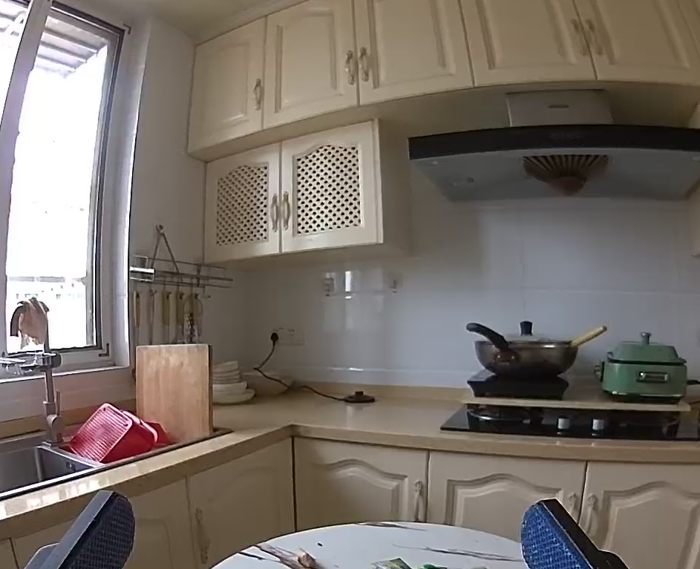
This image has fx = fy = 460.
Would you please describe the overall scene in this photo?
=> This is a kitchen with cream-coloured cabinets, a beige countertop and pale tiled walls. A bright window is above the sink on the left, and a cooking area with a pan and a green pot is on the right. Part of a round white table shows at the bottom, between two blue-padded gripper fingers.
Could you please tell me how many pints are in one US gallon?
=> Eight pints
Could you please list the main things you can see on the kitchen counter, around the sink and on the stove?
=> Wooden board, red basket, stacked dishes, pan, green pot
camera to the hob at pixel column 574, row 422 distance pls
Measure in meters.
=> 1.06 meters.
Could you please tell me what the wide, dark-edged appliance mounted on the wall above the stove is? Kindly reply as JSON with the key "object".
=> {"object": "range hood"}
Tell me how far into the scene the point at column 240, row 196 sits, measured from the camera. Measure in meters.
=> 1.66 meters.
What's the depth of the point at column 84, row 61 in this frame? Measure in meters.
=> 1.41 meters.
